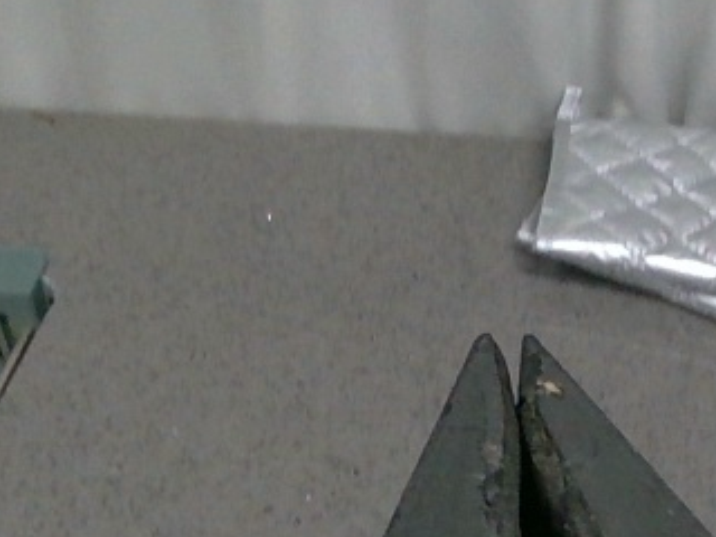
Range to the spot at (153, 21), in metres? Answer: 0.618
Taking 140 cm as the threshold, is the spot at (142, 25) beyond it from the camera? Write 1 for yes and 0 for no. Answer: 0
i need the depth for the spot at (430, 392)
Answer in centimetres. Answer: 45.8
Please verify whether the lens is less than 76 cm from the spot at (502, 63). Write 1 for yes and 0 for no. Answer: 1
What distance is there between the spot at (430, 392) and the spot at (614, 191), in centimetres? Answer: 17.6
